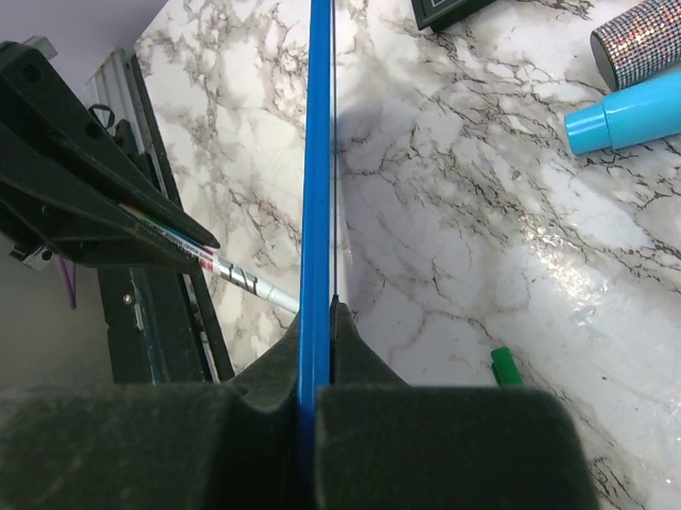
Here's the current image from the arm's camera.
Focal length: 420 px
Q: Give me the depth of the surface at (262, 88). Use a full sentence.
A: From the viewpoint of this photo, the surface at (262, 88) is 17.7 inches away.
Q: Compared to the surface at (568, 136), how much farther from the lens is the surface at (415, 133)? Use a full sentence.
A: The surface at (415, 133) is more remote from the camera than the surface at (568, 136) by 3.4 inches.
Q: What is the distance between the camera and the surface at (647, 73)? Use a full sentence.
A: From the lens, the surface at (647, 73) is about 9.1 inches away.
Q: distance from camera to the green marker cap at (505, 367)? Use a full sentence.
A: The green marker cap at (505, 367) has a depth from the camera of 9.5 inches.
Q: How far does the camera sit from the surface at (292, 30)? Use a full sentence.
A: From the viewpoint of this photo, the surface at (292, 30) is 17.7 inches away.
